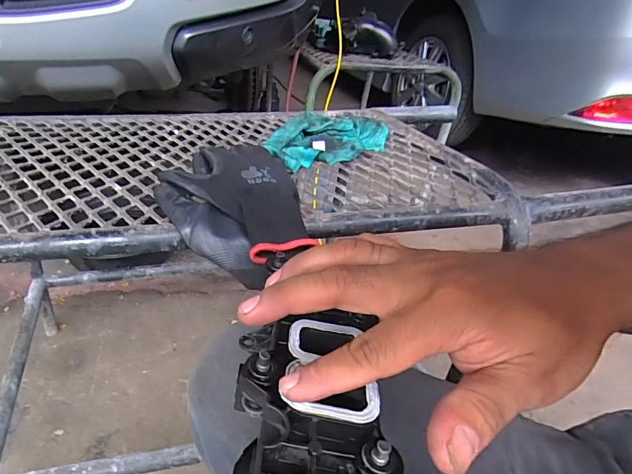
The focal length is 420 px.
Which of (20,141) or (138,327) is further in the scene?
(138,327)

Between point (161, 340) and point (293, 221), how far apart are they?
2.077 ft

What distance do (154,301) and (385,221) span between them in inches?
28.82

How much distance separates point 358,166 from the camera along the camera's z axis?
578 millimetres

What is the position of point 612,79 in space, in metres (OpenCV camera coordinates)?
(0.818, -0.440, 1.362)

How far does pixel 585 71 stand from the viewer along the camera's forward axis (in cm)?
137.3

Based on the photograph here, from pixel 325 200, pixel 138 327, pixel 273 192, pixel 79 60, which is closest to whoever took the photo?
pixel 273 192

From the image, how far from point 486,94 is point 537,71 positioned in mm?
152

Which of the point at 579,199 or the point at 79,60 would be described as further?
the point at 79,60

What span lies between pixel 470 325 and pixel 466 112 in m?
1.779

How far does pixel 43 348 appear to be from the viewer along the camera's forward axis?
0.811 m

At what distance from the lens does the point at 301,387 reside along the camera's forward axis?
0.669ft

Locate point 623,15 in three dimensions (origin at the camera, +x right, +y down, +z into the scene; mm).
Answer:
(802, -588, 1299)

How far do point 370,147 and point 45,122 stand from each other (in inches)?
19.57

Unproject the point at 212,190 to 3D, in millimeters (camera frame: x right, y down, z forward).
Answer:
(-103, -46, 408)

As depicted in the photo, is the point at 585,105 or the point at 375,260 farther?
the point at 585,105

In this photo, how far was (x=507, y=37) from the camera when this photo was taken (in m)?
1.504

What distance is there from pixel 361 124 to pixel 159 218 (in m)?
0.358

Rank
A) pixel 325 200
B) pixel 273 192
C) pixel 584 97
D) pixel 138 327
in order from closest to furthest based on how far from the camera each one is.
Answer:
pixel 273 192 → pixel 325 200 → pixel 138 327 → pixel 584 97

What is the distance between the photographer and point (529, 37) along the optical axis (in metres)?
1.455

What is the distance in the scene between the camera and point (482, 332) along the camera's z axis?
0.198 metres

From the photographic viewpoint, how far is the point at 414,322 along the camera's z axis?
0.199 metres

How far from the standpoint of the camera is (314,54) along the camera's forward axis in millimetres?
1297
